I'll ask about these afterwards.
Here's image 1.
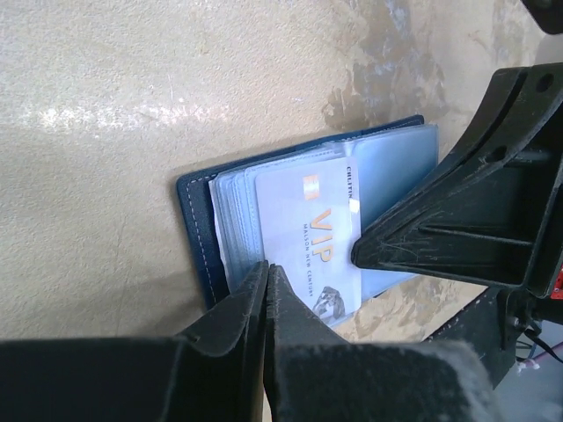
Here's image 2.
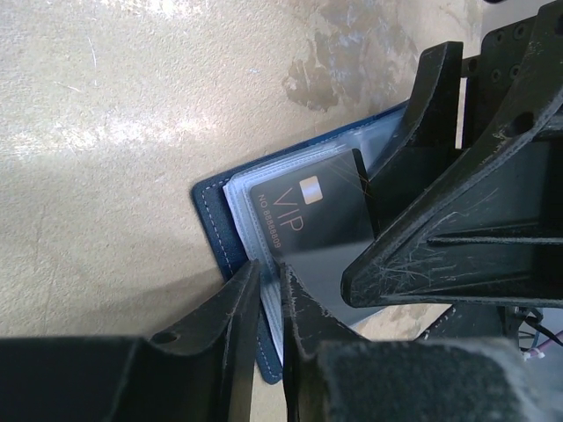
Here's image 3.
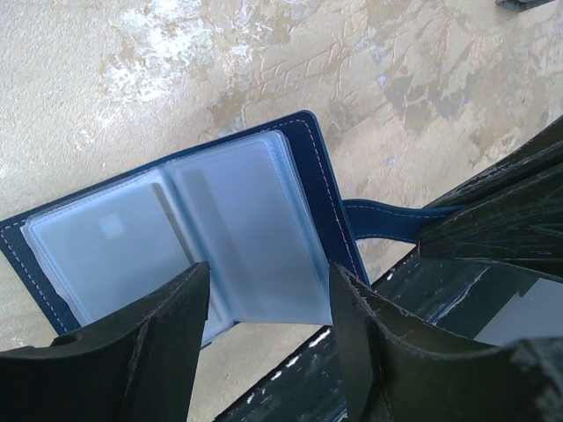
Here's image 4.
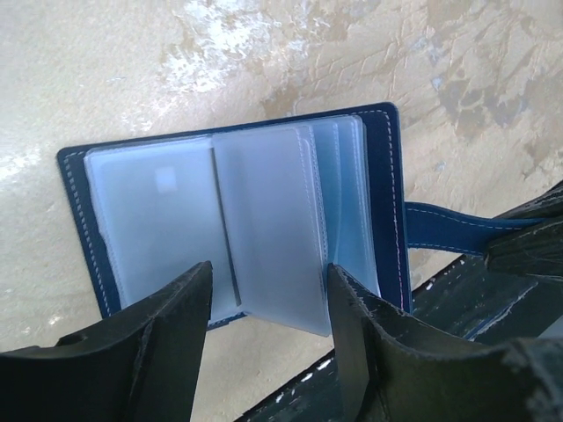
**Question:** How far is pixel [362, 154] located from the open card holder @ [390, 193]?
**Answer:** 1.9 cm

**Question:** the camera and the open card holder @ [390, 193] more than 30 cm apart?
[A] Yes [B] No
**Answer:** [B] No

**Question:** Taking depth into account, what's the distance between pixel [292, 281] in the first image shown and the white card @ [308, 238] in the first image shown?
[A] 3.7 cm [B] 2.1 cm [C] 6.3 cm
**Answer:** [B] 2.1 cm

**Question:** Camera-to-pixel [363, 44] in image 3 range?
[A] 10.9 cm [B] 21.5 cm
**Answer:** [B] 21.5 cm

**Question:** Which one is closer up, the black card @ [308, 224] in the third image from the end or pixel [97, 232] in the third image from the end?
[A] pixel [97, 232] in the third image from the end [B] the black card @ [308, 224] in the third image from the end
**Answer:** [A] pixel [97, 232] in the third image from the end

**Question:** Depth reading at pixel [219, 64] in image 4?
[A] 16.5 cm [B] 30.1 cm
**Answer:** [A] 16.5 cm

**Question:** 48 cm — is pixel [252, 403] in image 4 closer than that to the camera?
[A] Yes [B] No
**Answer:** [A] Yes

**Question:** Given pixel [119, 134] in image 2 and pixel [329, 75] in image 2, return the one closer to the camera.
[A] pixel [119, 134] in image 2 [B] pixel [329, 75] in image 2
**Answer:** [A] pixel [119, 134] in image 2

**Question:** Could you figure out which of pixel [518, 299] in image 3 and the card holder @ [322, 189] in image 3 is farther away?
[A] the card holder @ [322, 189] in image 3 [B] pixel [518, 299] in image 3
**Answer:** [B] pixel [518, 299] in image 3

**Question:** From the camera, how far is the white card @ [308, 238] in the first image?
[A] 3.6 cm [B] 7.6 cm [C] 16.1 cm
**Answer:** [C] 16.1 cm

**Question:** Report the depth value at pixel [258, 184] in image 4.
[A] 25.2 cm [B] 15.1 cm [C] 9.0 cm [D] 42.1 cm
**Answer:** [B] 15.1 cm

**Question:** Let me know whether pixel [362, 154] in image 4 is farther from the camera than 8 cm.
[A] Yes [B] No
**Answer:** [A] Yes

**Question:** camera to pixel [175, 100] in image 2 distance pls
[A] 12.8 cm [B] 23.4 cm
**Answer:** [A] 12.8 cm

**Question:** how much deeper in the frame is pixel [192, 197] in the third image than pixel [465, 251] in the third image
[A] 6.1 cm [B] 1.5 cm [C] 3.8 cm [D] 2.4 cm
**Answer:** [C] 3.8 cm

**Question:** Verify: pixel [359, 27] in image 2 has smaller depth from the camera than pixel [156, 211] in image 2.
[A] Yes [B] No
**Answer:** [B] No

